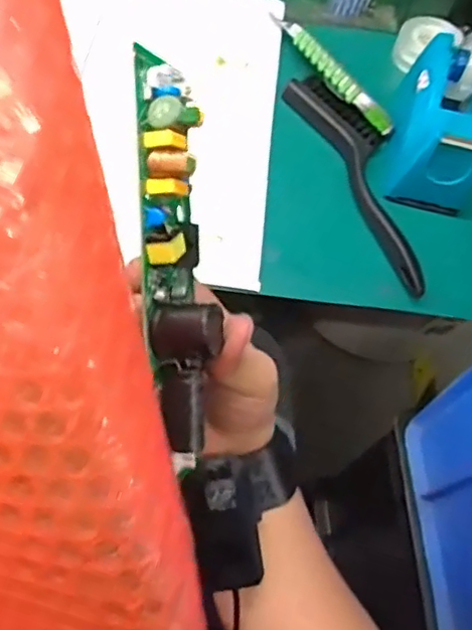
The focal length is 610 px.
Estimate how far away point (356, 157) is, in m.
0.485
